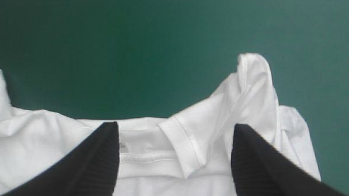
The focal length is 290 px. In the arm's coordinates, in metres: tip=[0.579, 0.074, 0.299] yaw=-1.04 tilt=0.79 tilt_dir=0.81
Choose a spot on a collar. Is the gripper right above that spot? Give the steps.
Collar: pixel (185, 150)
Going straight down, the gripper lands at: (224, 171)
Error right in the picture: about -0.039 m
Error up in the picture: about 0.019 m
Picture right, in the arm's axes = (cos(yaw), sin(yaw)) = (cos(-1.04), sin(-1.04)) = (0.506, -0.862)
Picture up, in the arm's axes = (-sin(yaw), cos(yaw)) = (0.862, 0.506)
Move = error right * picture right + error up * picture up = -0.039 * (0.506, -0.862) + 0.019 * (0.862, 0.506) = (-0.003, 0.043) m
Target = tip + move = (0.579, 0.074) + (-0.003, 0.043) = (0.576, 0.117) m
Length of the move = sqrt((-0.003)^2 + 0.043^2) = 0.043 m
Lined up (within 0.02 m)? 0.043 >= 0.02, so no
